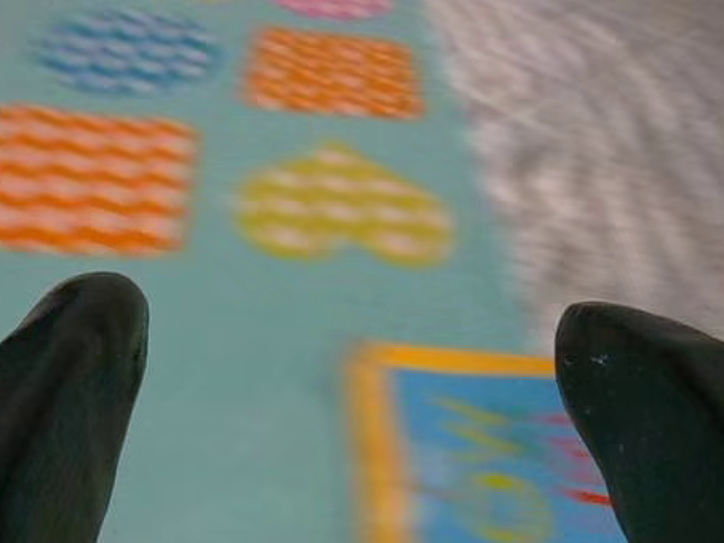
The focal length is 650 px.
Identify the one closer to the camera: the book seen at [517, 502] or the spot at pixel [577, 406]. spot at pixel [577, 406]
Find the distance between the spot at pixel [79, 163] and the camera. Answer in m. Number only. 0.380
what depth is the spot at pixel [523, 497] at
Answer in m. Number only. 0.263
